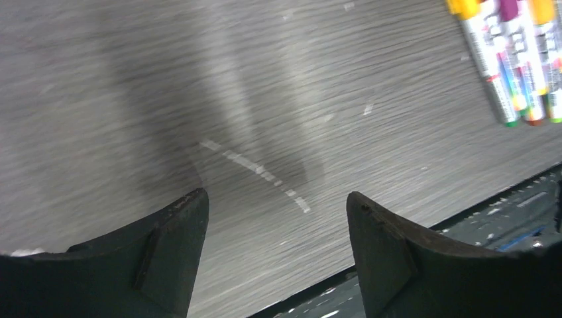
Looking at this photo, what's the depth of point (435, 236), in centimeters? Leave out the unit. 8.4
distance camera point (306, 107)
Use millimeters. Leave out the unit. 157
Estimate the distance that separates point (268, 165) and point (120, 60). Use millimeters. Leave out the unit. 86
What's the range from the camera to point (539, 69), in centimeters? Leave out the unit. 20.0
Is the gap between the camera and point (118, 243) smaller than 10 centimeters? yes
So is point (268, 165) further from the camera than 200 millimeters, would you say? no
